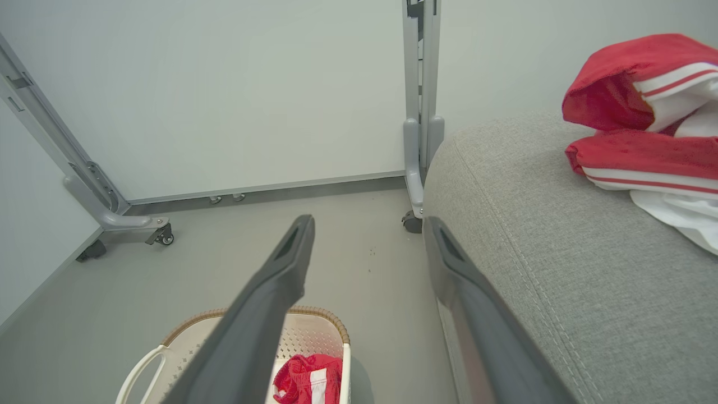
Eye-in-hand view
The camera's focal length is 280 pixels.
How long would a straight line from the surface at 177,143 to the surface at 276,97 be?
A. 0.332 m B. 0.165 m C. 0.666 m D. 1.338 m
A
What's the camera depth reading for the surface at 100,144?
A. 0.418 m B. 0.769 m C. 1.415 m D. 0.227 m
B
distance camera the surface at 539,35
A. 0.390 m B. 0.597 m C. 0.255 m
B
